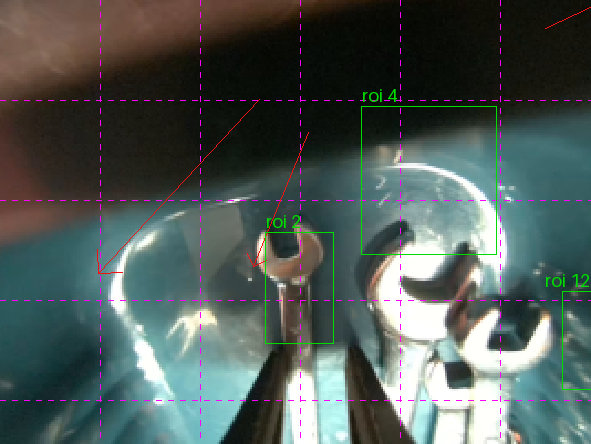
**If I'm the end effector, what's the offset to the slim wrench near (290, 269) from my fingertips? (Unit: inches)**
left 0.3 / up 1.5 / back 0.0

